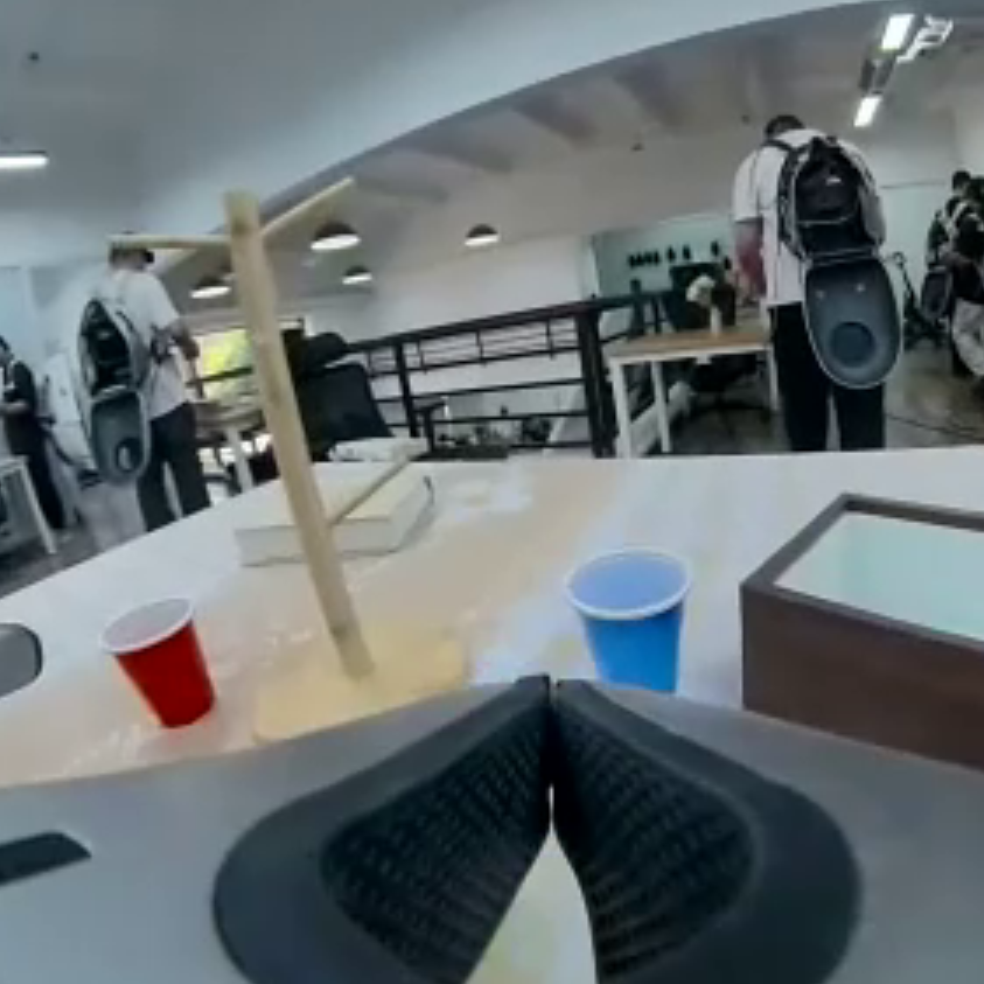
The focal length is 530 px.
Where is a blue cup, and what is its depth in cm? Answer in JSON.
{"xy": [632, 614], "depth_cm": 28.8}
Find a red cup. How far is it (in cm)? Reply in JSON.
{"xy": [162, 660], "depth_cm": 31.5}
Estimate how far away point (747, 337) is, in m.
2.494
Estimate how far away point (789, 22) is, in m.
2.262
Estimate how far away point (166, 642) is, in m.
0.315
